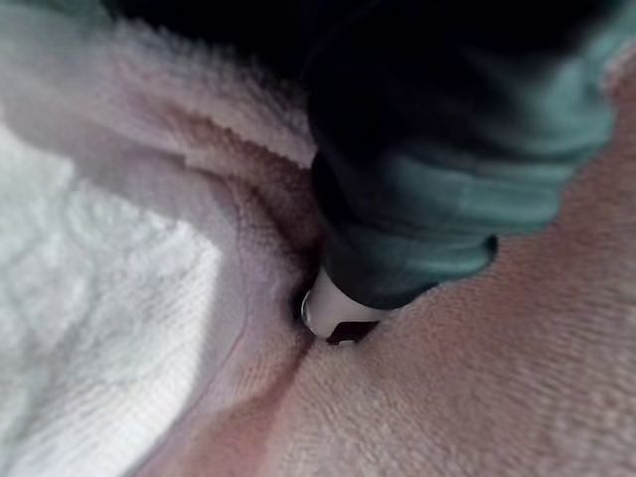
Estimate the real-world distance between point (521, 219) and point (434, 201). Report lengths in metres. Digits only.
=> 0.024
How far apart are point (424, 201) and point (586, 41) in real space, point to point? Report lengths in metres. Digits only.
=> 0.038
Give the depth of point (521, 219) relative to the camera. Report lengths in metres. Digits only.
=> 0.077
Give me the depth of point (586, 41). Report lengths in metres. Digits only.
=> 0.047
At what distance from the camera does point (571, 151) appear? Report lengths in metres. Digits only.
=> 0.063
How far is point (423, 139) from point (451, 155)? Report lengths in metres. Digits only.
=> 0.007
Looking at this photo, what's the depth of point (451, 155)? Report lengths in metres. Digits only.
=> 0.066
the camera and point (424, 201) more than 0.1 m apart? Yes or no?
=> no
